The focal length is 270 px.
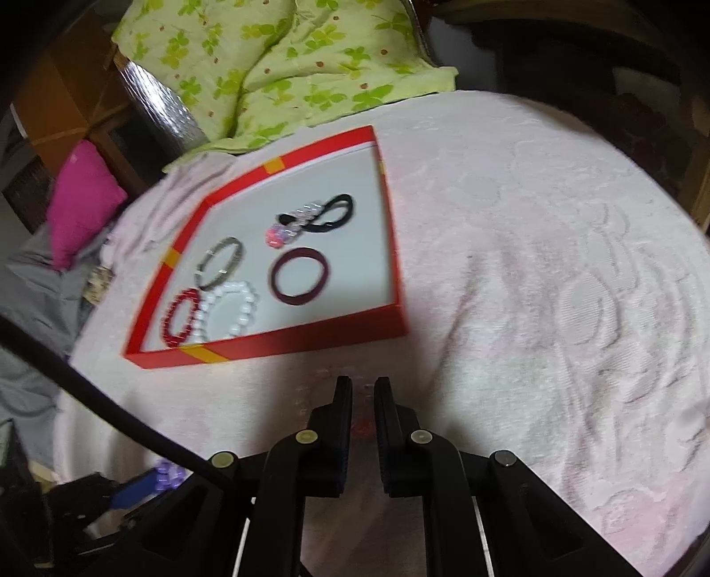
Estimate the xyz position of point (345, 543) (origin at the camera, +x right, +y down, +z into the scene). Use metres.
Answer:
(-0.007, 0.111, 0.096)

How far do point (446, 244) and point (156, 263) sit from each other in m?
0.441

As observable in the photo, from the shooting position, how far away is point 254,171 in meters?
0.316

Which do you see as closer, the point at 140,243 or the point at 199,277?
the point at 199,277

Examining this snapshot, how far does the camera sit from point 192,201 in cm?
46.5

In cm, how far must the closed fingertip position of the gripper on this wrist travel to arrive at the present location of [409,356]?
3.3

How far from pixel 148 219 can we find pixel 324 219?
1.731 ft

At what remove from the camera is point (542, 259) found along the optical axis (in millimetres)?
149

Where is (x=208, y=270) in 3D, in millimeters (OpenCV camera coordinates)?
(-157, -44, 249)

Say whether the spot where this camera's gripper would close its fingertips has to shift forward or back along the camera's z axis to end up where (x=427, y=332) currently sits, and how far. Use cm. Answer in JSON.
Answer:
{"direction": "forward", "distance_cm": 2.0}

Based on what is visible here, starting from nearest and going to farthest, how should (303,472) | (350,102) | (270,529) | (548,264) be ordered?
(270,529)
(303,472)
(548,264)
(350,102)

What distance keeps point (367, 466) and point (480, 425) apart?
0.189 feet

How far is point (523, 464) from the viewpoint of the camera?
0.203ft

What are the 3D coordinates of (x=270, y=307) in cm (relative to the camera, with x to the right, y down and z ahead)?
(-6.4, -0.4, 18.9)

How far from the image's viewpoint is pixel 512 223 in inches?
6.80

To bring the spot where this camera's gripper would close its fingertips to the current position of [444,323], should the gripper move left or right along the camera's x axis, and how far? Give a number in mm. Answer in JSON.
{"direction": "right", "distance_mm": 47}

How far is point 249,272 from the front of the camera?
22.0cm

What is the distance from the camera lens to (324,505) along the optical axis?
111 mm

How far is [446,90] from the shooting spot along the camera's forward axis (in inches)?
15.88

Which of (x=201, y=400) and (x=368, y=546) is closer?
(x=368, y=546)

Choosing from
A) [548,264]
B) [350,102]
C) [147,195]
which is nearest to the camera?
[548,264]

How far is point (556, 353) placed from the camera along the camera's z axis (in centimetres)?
11.6

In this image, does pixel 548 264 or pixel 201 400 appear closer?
pixel 548 264

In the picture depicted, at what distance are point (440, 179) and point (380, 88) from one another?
0.405m

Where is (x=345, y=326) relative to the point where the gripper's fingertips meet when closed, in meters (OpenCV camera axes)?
(-0.009, -0.029, 0.012)

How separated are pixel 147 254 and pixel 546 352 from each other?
0.652 m

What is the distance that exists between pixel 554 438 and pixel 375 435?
0.292 ft
